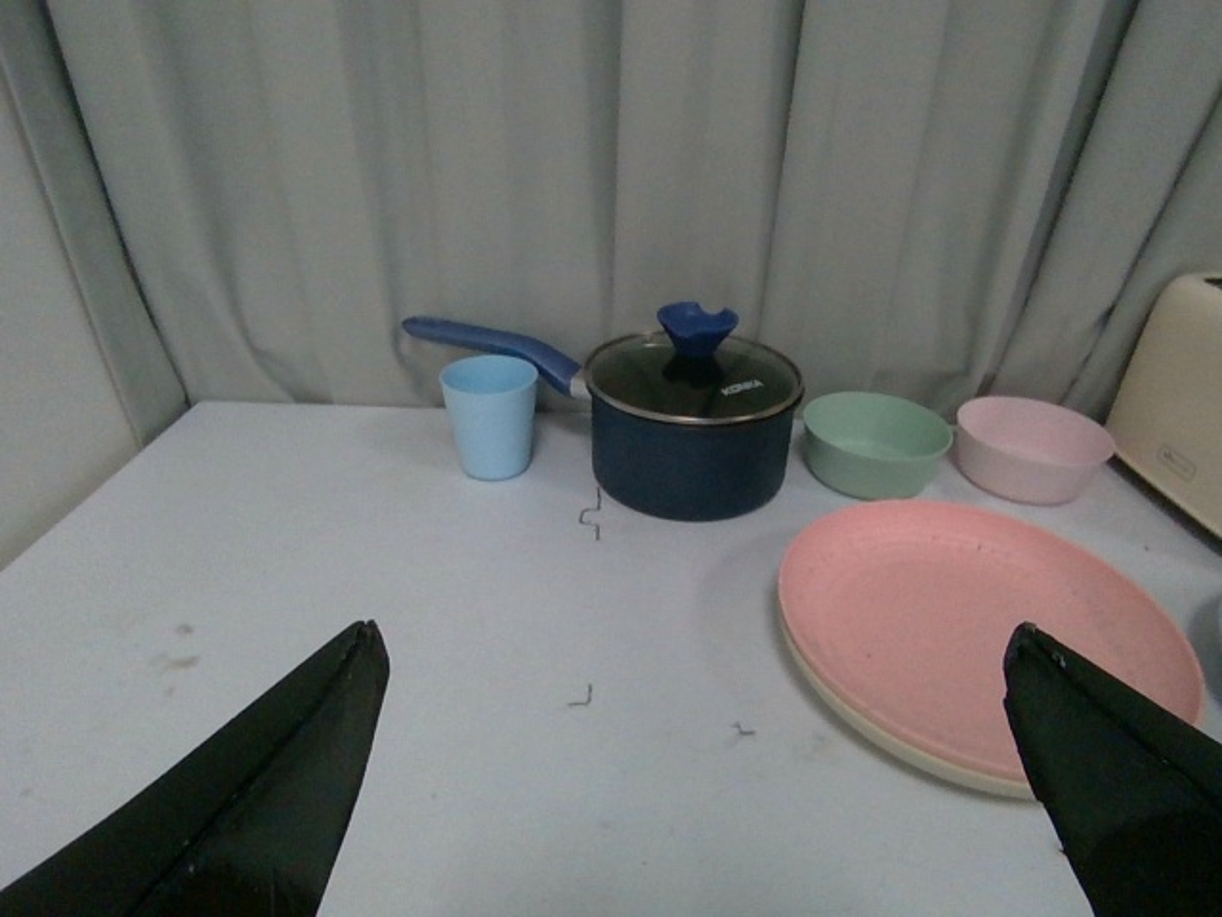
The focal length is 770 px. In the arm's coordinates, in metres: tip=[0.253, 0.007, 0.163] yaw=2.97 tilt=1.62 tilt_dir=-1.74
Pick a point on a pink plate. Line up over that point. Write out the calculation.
Pink plate: pixel (984, 619)
Going straight down, the gripper lands: below the image
Gap right in the image: about 0.231 m
Gap up in the image: about 0.295 m
Image right, in the arm's axes = (cos(yaw), sin(yaw)) = (cos(2.97), sin(2.97)) = (-0.985, 0.171)
Image up, in the arm's axes = (-sin(yaw), cos(yaw)) = (-0.171, -0.985)
Move = gap right * image right + gap up * image up = 0.231 * (-0.985, 0.171) + 0.295 * (-0.171, -0.985) = (-0.278, -0.251) m
Target = tip + move = (0.253, 0.007) + (-0.278, -0.251) = (-0.025, -0.244) m
Length of the move = sqrt((-0.278)^2 + (-0.251)^2) = 0.375 m
Lined up to begin with (within 0.02 m)? 0.375 >= 0.02, so no
